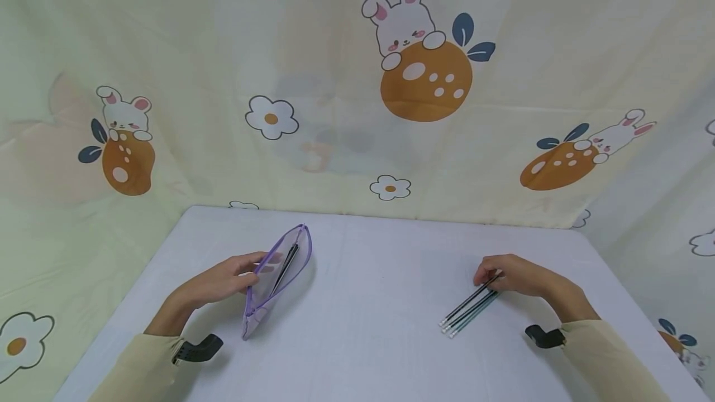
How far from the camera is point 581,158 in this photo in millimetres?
515

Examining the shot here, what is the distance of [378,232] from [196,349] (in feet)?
1.422

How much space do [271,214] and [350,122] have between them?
1.141 ft

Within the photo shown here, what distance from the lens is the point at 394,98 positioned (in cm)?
43.5

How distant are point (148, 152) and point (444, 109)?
0.560 m

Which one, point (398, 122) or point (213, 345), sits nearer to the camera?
point (213, 345)

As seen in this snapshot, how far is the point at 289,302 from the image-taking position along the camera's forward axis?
0.525m

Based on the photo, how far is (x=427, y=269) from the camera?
58.6cm

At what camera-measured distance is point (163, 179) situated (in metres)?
0.601

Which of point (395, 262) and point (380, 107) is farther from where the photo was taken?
point (395, 262)

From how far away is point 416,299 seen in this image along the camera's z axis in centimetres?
53.8

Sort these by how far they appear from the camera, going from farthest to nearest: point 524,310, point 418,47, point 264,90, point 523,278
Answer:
point 524,310, point 523,278, point 264,90, point 418,47

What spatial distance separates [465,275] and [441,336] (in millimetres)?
155

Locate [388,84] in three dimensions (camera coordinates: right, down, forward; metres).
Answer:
(0.065, -0.199, 0.419)

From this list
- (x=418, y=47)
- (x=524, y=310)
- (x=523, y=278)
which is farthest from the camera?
(x=524, y=310)

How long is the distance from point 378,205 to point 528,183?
1.044 feet

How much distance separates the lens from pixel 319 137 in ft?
1.658

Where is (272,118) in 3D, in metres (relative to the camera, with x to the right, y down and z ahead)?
(-0.125, -0.158, 0.468)

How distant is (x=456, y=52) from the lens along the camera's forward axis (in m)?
0.376

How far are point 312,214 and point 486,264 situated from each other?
0.412 metres

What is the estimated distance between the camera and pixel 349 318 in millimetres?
500

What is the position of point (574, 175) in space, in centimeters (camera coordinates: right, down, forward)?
(45.6, -5.6, 54.8)

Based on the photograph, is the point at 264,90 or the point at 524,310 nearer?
the point at 264,90
